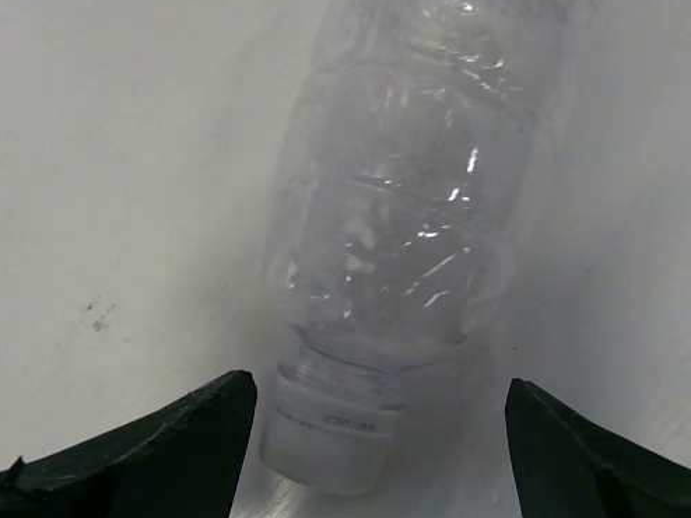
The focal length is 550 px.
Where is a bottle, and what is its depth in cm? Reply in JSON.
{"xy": [407, 151], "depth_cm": 14.4}
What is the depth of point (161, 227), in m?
0.16
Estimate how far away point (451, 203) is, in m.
0.15
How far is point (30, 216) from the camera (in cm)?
15.5
